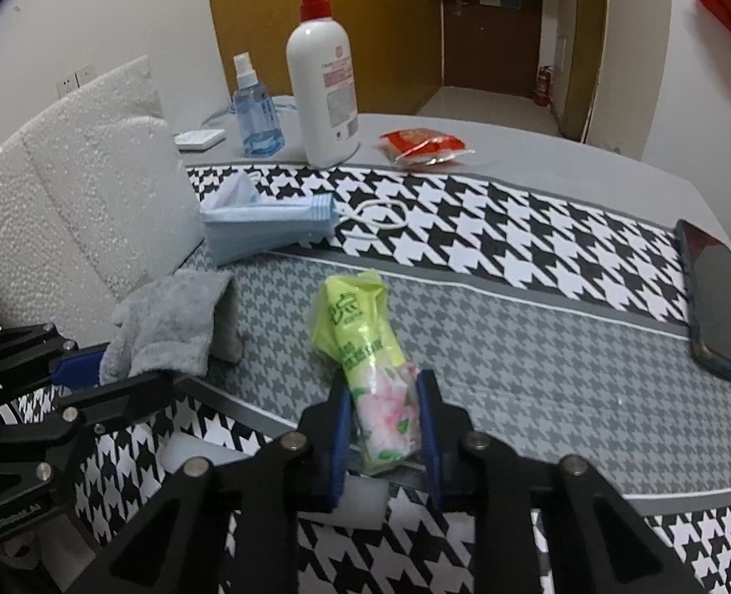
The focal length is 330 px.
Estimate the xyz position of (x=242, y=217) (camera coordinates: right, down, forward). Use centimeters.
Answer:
(-7.7, -4.9, 19.0)

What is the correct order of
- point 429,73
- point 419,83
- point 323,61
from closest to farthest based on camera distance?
point 323,61
point 419,83
point 429,73

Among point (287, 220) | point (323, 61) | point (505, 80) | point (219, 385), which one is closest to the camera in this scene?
point (219, 385)

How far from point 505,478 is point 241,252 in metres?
0.212

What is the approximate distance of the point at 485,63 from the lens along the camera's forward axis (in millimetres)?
2693

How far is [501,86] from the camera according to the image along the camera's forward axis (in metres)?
2.827

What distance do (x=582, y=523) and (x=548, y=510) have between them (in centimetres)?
1.7

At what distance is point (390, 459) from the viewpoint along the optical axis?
0.320 ft

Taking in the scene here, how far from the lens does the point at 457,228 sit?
22.2 cm

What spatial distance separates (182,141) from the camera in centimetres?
43.0

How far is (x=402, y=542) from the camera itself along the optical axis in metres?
0.104

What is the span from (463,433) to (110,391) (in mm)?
127

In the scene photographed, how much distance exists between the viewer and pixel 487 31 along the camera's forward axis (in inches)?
94.24

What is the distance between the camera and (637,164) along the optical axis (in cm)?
28.4

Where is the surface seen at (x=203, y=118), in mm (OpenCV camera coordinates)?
(-795, -851, 1263)

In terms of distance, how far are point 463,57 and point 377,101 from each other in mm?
2049

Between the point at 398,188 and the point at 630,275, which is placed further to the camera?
the point at 398,188

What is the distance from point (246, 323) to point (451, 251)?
0.136 m

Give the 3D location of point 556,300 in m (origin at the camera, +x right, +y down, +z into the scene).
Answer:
(0.114, 0.002, 0.172)

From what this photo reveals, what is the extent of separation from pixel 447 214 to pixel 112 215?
23.8 centimetres

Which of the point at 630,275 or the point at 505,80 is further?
the point at 505,80

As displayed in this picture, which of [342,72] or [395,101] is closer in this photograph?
[342,72]

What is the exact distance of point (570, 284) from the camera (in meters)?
0.178
